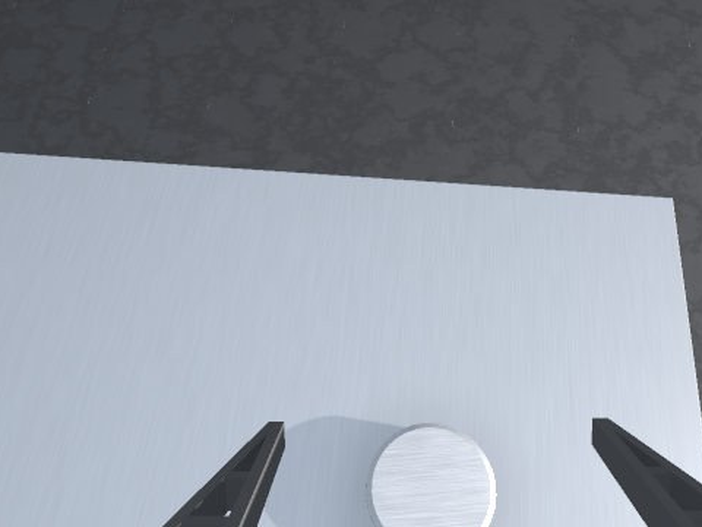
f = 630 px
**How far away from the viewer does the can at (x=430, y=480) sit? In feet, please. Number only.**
1.3

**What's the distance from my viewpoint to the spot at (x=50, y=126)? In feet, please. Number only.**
4.6

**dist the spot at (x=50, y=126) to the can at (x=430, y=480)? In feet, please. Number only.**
4.3

